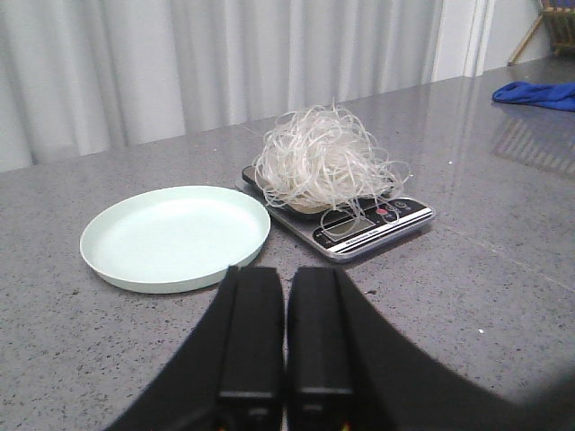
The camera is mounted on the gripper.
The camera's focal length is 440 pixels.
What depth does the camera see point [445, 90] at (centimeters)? 104.9 cm.
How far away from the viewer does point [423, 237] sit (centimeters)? 46.3 cm.
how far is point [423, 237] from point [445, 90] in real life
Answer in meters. 0.695 m.
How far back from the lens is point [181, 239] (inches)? 18.1 in.
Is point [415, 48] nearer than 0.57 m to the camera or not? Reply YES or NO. NO.
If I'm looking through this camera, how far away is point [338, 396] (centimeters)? 7.6 cm.
